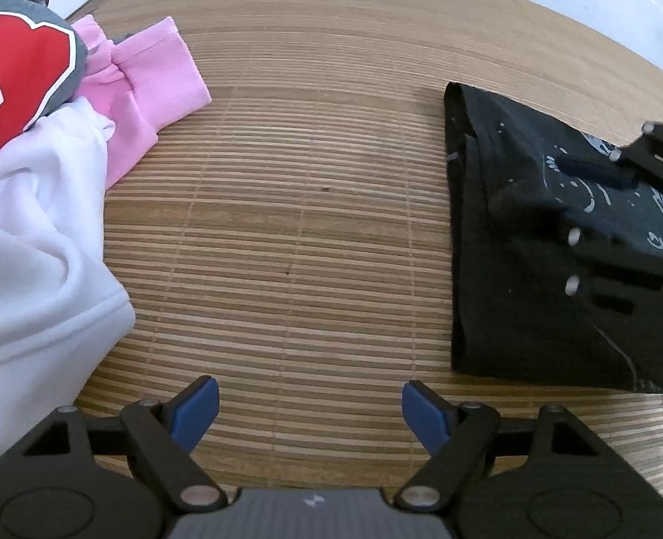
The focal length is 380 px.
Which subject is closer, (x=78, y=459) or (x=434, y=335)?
(x=78, y=459)

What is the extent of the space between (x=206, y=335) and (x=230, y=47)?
11.00 inches

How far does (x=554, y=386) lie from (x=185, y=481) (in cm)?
19.6

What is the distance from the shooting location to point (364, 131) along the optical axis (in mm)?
256

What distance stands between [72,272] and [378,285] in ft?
0.482

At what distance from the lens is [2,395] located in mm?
92

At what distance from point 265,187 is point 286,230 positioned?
3.5 centimetres

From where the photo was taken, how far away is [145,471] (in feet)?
0.213

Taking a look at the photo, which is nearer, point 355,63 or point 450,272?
point 450,272

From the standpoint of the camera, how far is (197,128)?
0.249 meters

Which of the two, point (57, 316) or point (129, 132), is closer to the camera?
point (57, 316)

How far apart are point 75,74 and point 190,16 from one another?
0.255 m

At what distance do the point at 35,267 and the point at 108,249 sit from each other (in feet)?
0.305

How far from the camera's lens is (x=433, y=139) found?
25.8 cm

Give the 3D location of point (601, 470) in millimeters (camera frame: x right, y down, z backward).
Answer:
(56, 40, -54)

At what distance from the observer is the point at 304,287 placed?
7.69 inches

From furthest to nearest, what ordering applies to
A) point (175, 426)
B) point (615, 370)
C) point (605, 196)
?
1. point (605, 196)
2. point (615, 370)
3. point (175, 426)

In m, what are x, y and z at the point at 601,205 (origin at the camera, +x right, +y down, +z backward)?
(0.221, -0.054, -0.247)

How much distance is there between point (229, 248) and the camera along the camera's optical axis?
8.00 inches

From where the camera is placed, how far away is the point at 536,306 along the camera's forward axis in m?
0.189

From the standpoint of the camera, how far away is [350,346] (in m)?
0.182

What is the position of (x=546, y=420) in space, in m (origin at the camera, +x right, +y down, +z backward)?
(0.056, 0.038, -0.079)

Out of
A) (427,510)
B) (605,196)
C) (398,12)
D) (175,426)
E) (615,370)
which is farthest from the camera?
(398,12)
